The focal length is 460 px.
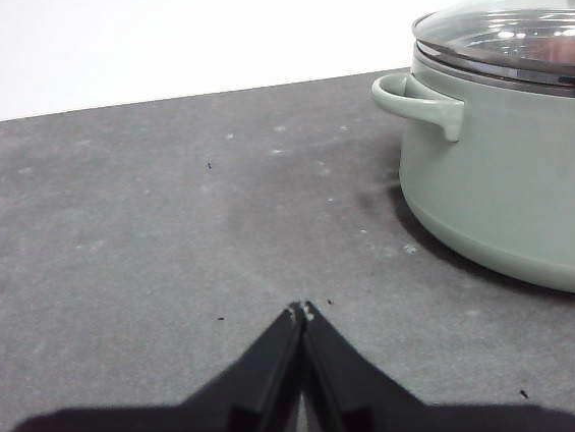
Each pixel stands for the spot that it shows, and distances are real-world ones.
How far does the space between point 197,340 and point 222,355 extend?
21mm

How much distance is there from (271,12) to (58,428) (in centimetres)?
75.7

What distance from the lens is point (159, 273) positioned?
352mm

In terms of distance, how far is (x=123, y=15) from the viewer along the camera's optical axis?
2.236ft

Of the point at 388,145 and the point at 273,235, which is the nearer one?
the point at 273,235

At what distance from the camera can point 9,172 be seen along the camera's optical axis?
21.21 inches

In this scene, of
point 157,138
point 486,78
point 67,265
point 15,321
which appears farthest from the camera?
point 157,138

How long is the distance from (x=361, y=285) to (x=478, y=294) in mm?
77

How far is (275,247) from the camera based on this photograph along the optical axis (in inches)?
14.64

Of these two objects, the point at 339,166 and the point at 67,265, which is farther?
the point at 339,166

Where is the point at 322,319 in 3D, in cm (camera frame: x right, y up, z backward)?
(0.9, -2.6, -11.7)

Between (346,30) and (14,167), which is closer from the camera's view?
(14,167)

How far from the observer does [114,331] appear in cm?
30.4

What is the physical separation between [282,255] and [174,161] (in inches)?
9.09

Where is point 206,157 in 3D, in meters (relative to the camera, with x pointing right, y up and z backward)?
(-0.094, 0.068, -0.537)

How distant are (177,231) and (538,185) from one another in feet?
0.916

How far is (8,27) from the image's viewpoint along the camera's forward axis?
649 mm

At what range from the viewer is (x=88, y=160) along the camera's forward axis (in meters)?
0.554

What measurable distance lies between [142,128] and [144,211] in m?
0.235

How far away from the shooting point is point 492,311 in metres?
0.291

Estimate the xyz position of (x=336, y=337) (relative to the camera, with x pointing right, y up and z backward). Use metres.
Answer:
(0.011, -0.028, -0.106)

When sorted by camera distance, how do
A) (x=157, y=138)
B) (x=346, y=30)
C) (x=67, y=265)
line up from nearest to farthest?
(x=67, y=265), (x=157, y=138), (x=346, y=30)

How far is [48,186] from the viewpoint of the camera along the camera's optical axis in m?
0.497
